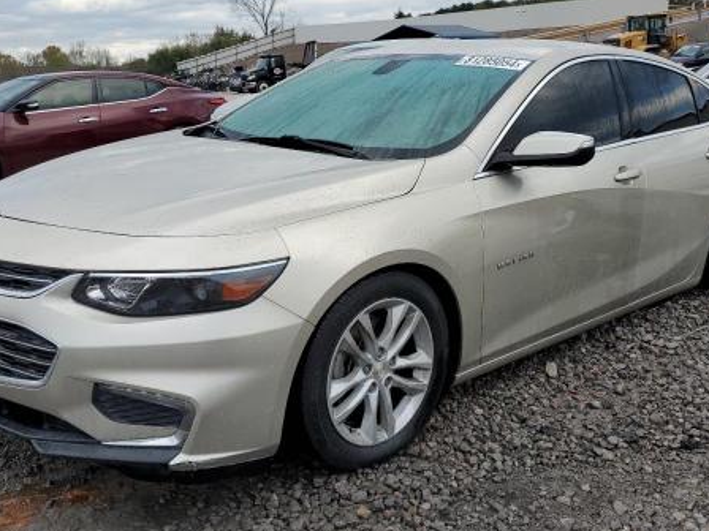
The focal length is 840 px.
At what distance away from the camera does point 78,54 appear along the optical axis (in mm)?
75974

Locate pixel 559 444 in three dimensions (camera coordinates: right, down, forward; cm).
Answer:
(81, 71, 329)

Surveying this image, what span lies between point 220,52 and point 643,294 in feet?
237

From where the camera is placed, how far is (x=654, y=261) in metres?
4.23

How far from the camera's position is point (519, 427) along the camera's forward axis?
343cm

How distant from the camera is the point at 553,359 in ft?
13.4

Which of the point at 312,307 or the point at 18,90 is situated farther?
the point at 18,90

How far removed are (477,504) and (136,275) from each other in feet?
4.53

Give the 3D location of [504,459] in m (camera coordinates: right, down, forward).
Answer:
(0.57, 0.74, 3.19)

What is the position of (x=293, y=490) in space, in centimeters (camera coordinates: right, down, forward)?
(-22, 80, 297)

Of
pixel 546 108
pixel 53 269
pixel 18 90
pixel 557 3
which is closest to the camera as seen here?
pixel 53 269

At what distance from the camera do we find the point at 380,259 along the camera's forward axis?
2.88m

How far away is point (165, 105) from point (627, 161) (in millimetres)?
7673

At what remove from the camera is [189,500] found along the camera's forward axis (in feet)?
9.63

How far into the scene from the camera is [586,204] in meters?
3.69

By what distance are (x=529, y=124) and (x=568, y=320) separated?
91 centimetres

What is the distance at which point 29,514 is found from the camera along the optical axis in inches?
113

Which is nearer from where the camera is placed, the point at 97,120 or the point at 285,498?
the point at 285,498

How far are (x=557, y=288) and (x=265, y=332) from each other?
1553 mm

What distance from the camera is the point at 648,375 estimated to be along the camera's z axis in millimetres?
3913

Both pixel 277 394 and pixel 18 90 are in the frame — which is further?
pixel 18 90

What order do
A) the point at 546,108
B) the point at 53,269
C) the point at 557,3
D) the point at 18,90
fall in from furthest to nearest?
1. the point at 557,3
2. the point at 18,90
3. the point at 546,108
4. the point at 53,269

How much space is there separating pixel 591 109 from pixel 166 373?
2427mm
